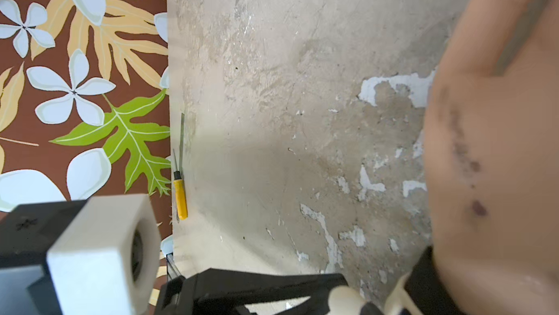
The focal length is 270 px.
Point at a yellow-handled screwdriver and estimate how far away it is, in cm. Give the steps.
Position in the image: (178, 183)
Endpoints: (174, 151), (183, 219)
Size in pixels = √((183 − 174)² + (219 − 151)²) = 69 px
Physical size ≈ 14.8 cm
Depth = focal length × physical size ÷ size in pixels = 270 × 14.8 ÷ 69 = 57.9 cm
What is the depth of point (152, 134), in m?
0.657
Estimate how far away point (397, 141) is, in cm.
16.5
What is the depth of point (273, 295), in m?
0.145
